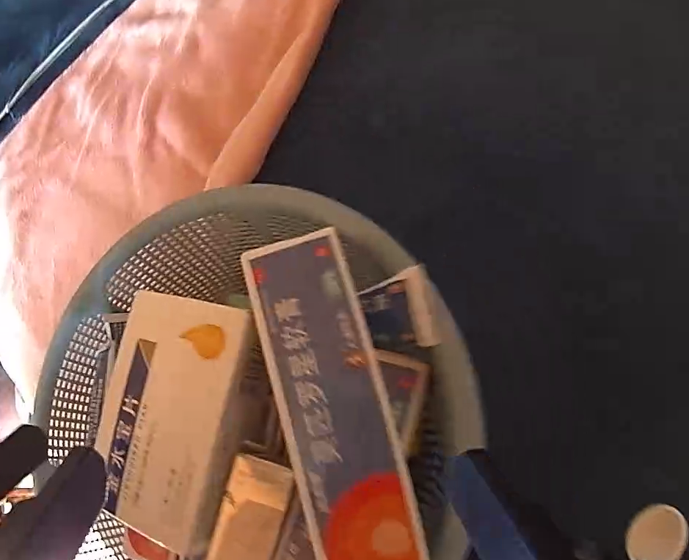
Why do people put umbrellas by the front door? They keep them there so they are easy to grab when it rains.
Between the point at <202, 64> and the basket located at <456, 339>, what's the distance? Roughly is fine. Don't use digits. Thirty-seven centimetres
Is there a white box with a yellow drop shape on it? Yes, there is a white box with a yellow drop shape on it.
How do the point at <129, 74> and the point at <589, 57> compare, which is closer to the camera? The point at <589, 57>
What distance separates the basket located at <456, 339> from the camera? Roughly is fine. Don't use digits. Seventeen centimetres
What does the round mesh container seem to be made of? It seems to be made of plastic.
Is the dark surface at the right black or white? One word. Black
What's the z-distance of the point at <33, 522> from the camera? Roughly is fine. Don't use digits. Six centimetres
